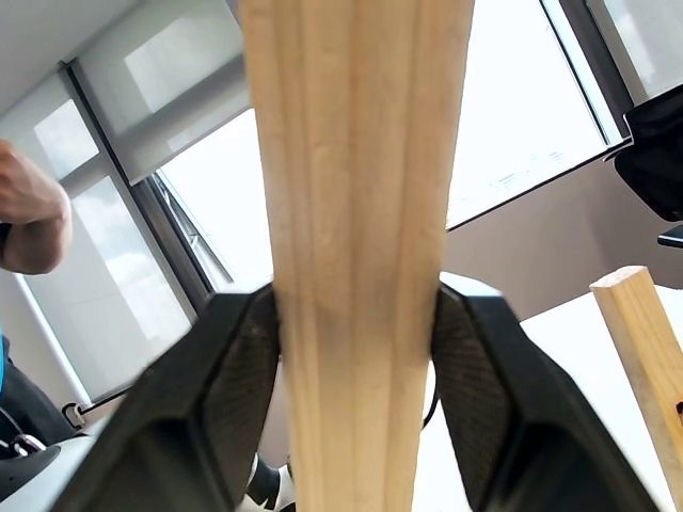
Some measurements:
Input: Estimate the distance between the camera and the surface at (619, 307). [cm]
Output: 23.5
Input: At what distance from the camera does the surface at (233, 349) appear, in cm?
Output: 6.2
Input: Judging from the image, how far is the surface at (329, 80) from the surface at (509, 312), in cm?
Output: 6.0
Input: Please give distance of the surface at (619, 307) from the surface at (358, 287). [cm]
Output: 25.2
Input: How far is the surface at (319, 308) away from the surface at (232, 305), in cm?
Output: 2.1
